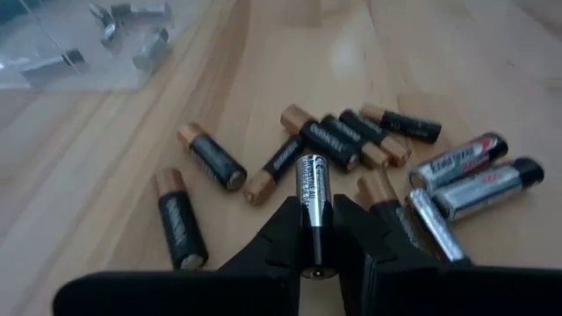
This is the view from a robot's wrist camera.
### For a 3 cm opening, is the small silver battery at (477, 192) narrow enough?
Yes.

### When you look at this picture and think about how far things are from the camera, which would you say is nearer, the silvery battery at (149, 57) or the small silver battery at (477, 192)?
The small silver battery sits closer.

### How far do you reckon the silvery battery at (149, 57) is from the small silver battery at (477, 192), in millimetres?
My estimate is 226 mm.

